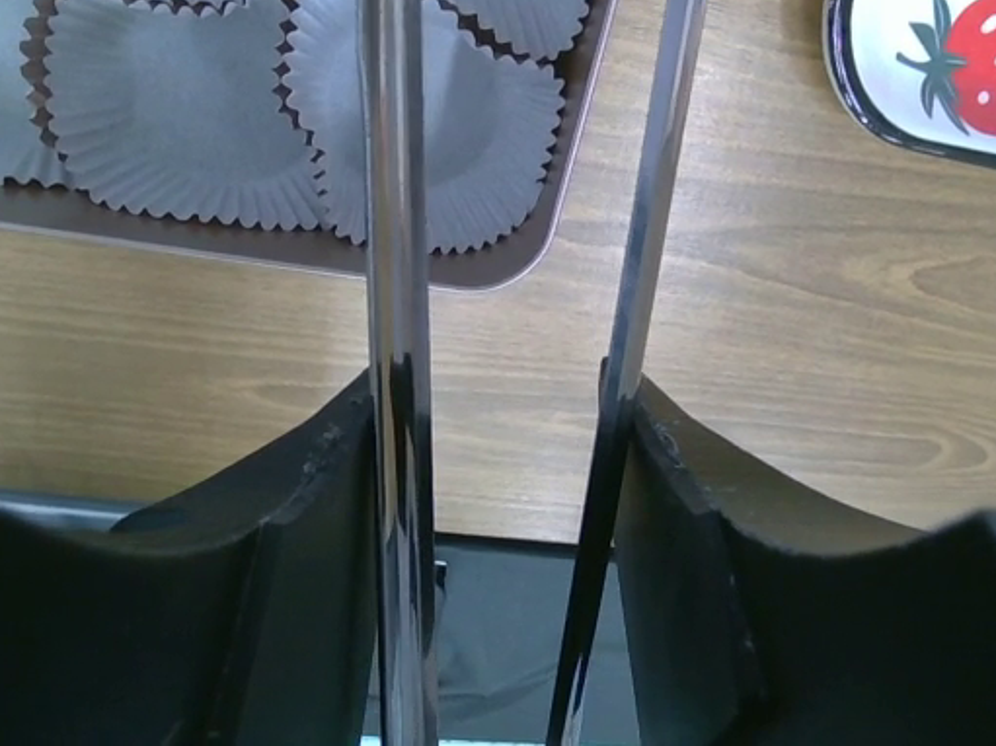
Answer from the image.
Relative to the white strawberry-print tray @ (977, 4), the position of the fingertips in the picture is lower.
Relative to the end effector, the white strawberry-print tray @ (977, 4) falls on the right.
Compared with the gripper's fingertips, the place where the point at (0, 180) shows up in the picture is higher.
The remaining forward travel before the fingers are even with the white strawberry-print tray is 5.0 inches.
